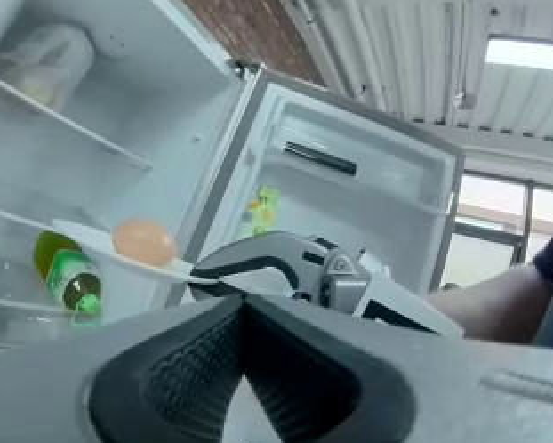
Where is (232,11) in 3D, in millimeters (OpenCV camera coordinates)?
(-213, -1057, 1084)

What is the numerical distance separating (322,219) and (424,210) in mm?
204

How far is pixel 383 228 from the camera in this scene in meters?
0.477

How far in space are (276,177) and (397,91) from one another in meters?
2.739

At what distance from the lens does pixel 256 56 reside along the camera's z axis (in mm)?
1351

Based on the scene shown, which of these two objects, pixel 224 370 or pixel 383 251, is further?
pixel 383 251

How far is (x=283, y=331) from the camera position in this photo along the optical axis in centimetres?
8.9

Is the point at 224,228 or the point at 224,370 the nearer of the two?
the point at 224,370

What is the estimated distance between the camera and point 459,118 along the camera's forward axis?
262.2 centimetres

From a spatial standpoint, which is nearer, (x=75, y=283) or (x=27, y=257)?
(x=75, y=283)

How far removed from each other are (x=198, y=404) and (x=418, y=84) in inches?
117.77

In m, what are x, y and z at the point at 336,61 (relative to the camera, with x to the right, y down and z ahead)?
(0.506, -1.248, 1.865)

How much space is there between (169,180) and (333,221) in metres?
0.347

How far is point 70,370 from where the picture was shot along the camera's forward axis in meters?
0.055

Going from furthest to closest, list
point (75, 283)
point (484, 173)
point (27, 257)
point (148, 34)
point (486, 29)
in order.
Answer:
point (484, 173) → point (486, 29) → point (27, 257) → point (75, 283) → point (148, 34)

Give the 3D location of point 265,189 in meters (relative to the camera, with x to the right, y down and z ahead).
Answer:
(-0.017, -0.050, 0.423)

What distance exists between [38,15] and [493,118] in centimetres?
364.3

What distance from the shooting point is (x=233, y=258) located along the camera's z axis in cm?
21.9

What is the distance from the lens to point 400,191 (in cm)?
48.9

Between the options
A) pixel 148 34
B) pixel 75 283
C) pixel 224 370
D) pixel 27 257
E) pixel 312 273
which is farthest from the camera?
pixel 27 257

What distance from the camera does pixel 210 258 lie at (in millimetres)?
222

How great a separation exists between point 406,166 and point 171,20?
0.514m

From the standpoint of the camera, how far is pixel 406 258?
487mm
